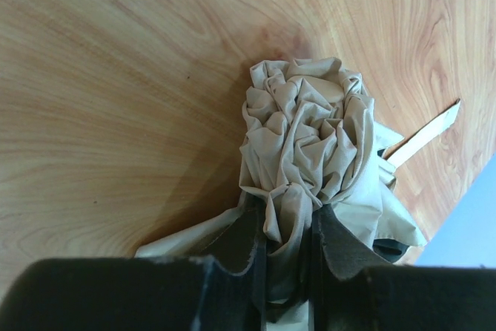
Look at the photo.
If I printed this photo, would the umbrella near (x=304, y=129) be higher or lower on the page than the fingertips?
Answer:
higher
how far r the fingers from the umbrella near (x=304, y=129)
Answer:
around 43 mm
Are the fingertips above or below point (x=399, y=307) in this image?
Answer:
above
